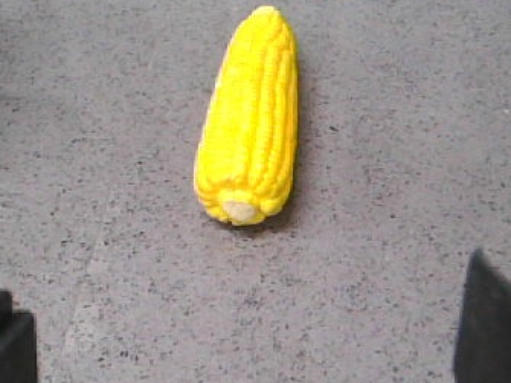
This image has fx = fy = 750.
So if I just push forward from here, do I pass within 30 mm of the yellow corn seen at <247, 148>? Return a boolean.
False
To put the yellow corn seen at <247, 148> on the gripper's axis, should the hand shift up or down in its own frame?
down
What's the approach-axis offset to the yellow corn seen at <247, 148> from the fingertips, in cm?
25.1
